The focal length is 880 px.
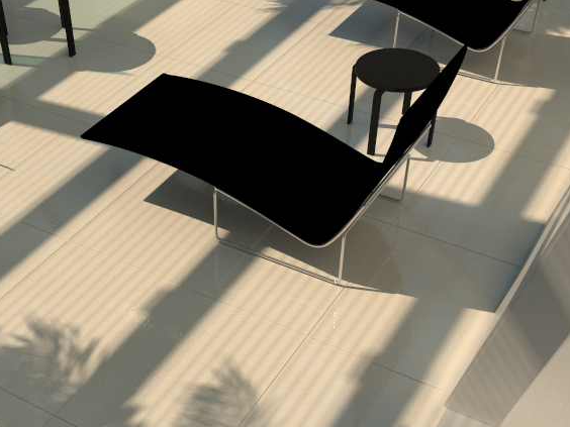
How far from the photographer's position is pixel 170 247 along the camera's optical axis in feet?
17.4

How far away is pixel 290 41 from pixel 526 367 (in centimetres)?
420

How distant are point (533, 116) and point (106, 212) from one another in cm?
314

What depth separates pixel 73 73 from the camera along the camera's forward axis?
7.00 meters

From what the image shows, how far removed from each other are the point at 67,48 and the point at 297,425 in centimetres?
433

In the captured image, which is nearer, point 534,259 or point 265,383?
point 534,259

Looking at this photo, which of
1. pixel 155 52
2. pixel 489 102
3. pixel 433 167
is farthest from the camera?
pixel 155 52

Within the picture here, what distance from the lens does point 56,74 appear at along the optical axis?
22.9ft

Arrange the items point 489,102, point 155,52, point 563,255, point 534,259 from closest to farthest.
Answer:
point 563,255 → point 534,259 → point 489,102 → point 155,52

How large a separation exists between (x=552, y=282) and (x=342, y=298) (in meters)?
1.52

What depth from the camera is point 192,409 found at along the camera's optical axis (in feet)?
14.1

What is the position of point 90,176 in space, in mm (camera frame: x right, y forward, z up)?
(-1305, 5879, 251)

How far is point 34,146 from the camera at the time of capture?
615cm

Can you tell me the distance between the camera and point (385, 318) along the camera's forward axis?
486 centimetres

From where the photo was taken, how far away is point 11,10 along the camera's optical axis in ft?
25.9

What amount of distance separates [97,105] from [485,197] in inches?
114

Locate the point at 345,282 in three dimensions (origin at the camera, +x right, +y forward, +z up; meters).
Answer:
(0.34, 5.09, -0.40)

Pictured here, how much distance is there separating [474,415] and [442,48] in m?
3.88

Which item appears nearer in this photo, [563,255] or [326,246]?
[563,255]

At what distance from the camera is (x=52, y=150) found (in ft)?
20.1

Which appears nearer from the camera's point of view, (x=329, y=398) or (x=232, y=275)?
(x=329, y=398)

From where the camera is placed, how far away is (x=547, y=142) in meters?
6.32

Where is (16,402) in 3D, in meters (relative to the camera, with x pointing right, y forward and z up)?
(-1.35, 4.27, -0.95)
